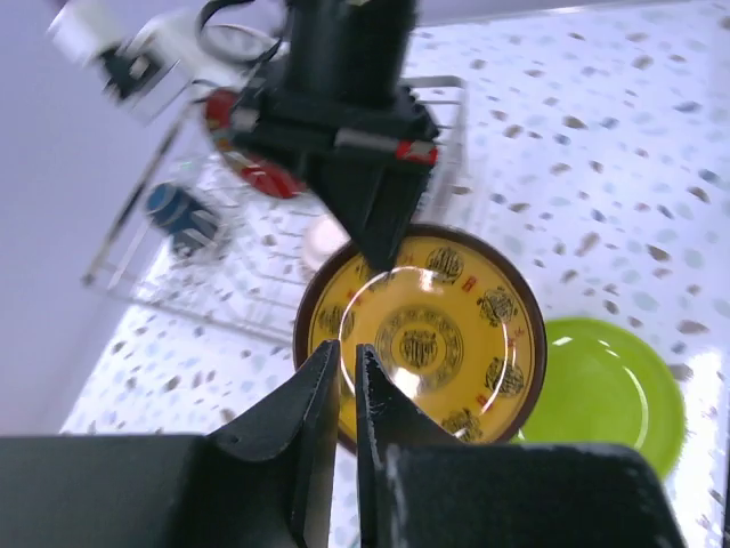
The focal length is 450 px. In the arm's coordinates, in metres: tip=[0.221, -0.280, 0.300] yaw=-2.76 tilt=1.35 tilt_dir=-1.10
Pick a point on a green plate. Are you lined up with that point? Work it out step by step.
Green plate: pixel (609, 391)
Where the gripper would land if lowered straight down: (450, 424)
Offset right in the picture ≈ 0.107 m
Offset up in the picture ≈ 0.042 m
Picture right, in the arm's axes = (cos(yaw), sin(yaw)) = (cos(-2.76), sin(-2.76)) = (-0.928, -0.372)
Picture up, in the arm's axes = (-sin(yaw), cos(yaw)) = (0.372, -0.928)
Move = offset right × picture right + offset up × picture up = 0.107 × (-0.928, -0.372) + 0.042 × (0.372, -0.928) = (-0.084, -0.079) m
Goal = tip + move = (0.221, -0.280) + (-0.084, -0.079) = (0.137, -0.359) m
Length of the move = √((-0.084)² + (-0.079)²) = 0.115 m
Lined up (within 0.02 m)? 0.115 ≥ 0.02, so no
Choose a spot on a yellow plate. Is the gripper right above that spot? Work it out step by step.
Yellow plate: pixel (452, 320)
Where the gripper would land if lowered straight down: (450, 424)
Offset right in the picture ≈ 0.011 m
Offset up in the picture ≈ 0.059 m
Picture right, in the arm's axes = (cos(yaw), sin(yaw)) = (cos(-2.76), sin(-2.76)) = (-0.928, -0.372)
Picture up, in the arm's axes = (-sin(yaw), cos(yaw)) = (0.372, -0.928)
Move = offset right × picture right + offset up × picture up = 0.011 × (-0.928, -0.372) + 0.059 × (0.372, -0.928) = (0.012, -0.059) m
Goal = tip + move = (0.221, -0.280) + (0.012, -0.059) = (0.233, -0.339) m
Length of the move = √(0.012² + (-0.059)²) = 0.060 m
Lined up (within 0.02 m)? 0.060 ≥ 0.02, so no
